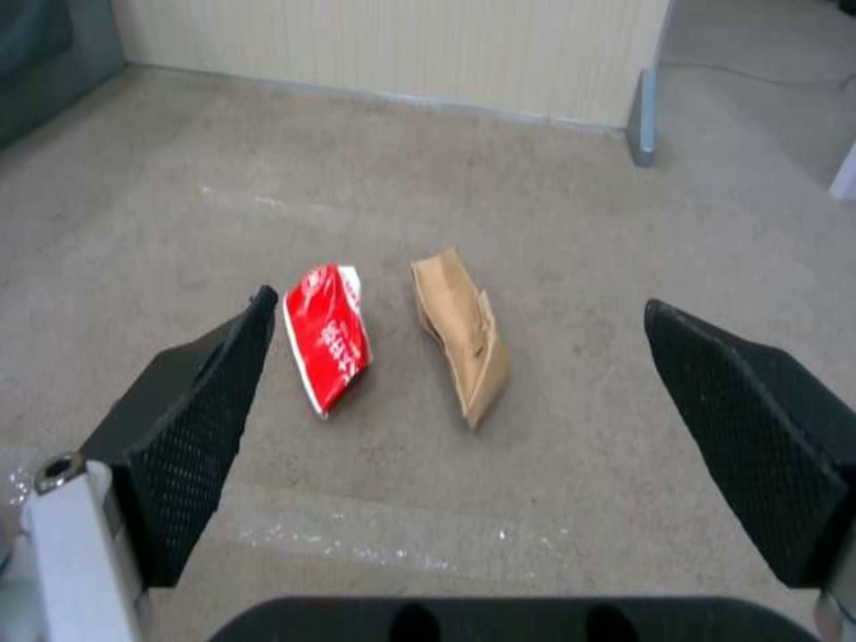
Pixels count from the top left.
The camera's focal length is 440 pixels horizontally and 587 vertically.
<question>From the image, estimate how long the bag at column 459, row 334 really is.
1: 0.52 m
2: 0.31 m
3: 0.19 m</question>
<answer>3</answer>
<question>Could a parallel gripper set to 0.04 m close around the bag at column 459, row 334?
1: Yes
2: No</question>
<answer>2</answer>
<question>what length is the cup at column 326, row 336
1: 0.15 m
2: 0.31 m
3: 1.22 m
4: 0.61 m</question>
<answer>1</answer>
